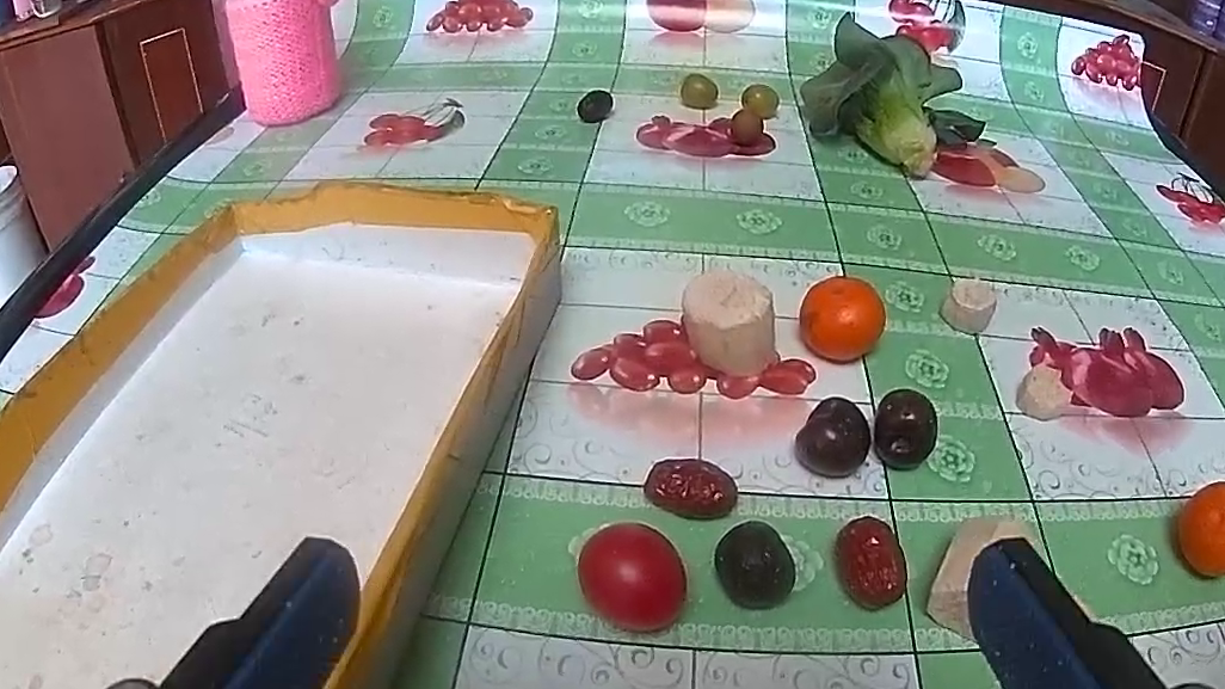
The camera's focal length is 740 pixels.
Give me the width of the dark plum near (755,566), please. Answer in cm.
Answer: Edge to edge, the dark plum near (755,566) spans 2.3cm.
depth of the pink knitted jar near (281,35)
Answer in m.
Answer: The camera is separated from the pink knitted jar near (281,35) by 0.428m.
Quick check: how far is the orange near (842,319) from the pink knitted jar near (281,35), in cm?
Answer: The vector from the orange near (842,319) to the pink knitted jar near (281,35) has a length of 41.4cm.
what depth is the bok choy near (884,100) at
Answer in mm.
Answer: Along the camera's viewing axis, the bok choy near (884,100) is 431mm out.
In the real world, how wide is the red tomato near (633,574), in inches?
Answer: The red tomato near (633,574) measures 1.2in across.
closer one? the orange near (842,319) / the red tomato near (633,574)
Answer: Of the two, the orange near (842,319) and the red tomato near (633,574), the one nearest the camera is the red tomato.
